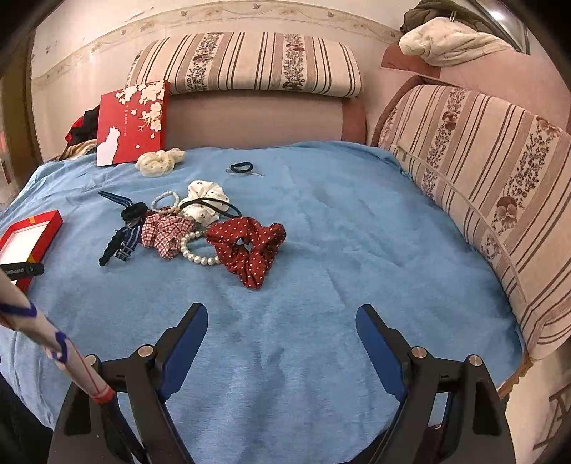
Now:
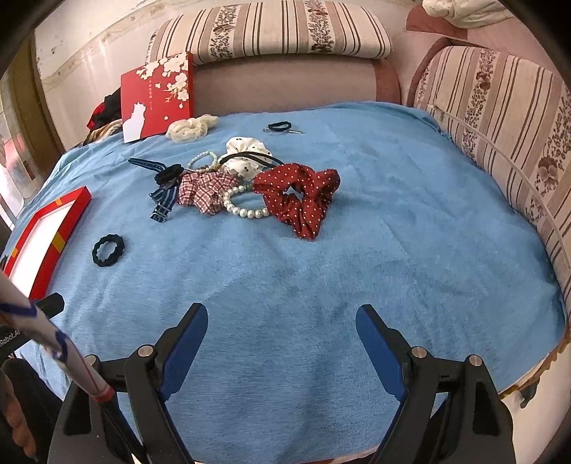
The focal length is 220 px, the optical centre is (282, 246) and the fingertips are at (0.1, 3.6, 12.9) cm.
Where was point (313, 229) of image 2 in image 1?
[258, 280]
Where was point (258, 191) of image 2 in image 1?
[211, 242]
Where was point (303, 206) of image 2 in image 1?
[249, 258]
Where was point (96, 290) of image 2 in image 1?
[66, 319]
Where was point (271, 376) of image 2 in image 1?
[216, 408]
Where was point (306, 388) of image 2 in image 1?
[245, 419]
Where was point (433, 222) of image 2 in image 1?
[377, 270]
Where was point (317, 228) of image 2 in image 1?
[261, 279]
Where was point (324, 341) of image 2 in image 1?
[261, 381]
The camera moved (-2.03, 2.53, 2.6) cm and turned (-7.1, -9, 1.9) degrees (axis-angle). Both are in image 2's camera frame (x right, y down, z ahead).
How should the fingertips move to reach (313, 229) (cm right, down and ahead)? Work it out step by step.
Match in image 1: (258, 280)
Lens distortion: small
With the camera's turn undone = (258, 280) rotated by (7.1, 9, -1.9) degrees = (293, 253)
Parallax in y = 253 - 229 = 24 px
Pixels from centre = 253 - 246 = 7 px
Depth = (focal length × move down - pixels from centre × move ahead) / parallax = (220 × 2.53 - 7 × 2.6) / 24 = (556.6 - 18.2) / 24 = 538.4 / 24 = 22.4 cm
Right of the camera = (x - centre x) × depth / focal length = (313 - 282) × 22.4 / 220 = 3.2 cm
Down from the camera = (y - centre y) × depth / focal length = (229 - 246) × 22.4 / 220 = -1.7 cm
Offset = (right, down, depth) - fingertips = (3.2, -1.7, 22.4) - (0.1, 3.6, 12.9) = (3.1, -5.3, 9.5) cm
Between the fingers? no
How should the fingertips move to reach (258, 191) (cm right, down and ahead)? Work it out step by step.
Match in image 1: (211, 242)
Lens distortion: too large to triangulate
Depth by eye ≈ 23.3 cm
Right of the camera ≈ -2.5 cm
Down from the camera ≈ -6.0 cm
Offset = (right, down, depth) - fingertips = (-2.5, -6.0, 23.3) - (0.1, 3.6, 12.9) = (-2.6, -9.6, 10.4) cm
Between the fingers? no
